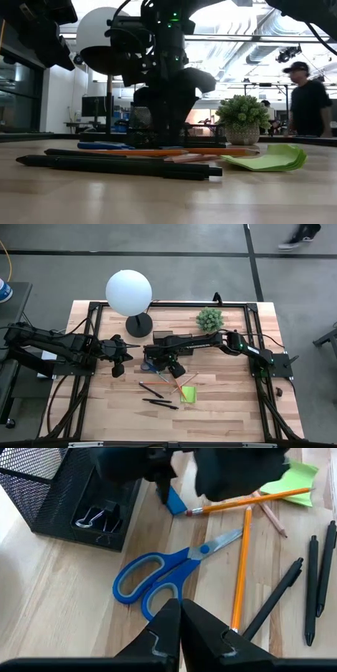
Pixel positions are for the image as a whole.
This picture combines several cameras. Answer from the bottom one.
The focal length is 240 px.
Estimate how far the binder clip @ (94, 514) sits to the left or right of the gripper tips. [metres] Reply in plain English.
Measured sideways from the fingers, the position of the binder clip @ (94, 514) is 0.087 metres to the left.
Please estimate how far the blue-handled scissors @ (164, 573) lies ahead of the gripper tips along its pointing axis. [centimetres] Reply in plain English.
Depth-wise, along the approach, the blue-handled scissors @ (164, 573) lies in front of the fingers by 15.0 centimetres.
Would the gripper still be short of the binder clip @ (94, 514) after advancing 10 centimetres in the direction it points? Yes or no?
Yes
